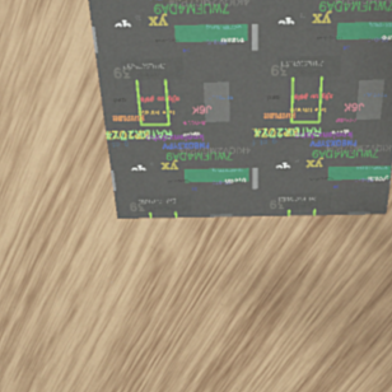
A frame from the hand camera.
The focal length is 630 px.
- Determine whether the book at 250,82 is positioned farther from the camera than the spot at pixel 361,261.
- No
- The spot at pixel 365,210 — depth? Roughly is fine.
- 0.36 m or so.
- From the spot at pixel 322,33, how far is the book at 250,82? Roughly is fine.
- Straight line: 0.04 m.
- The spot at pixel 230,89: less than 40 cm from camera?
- Yes
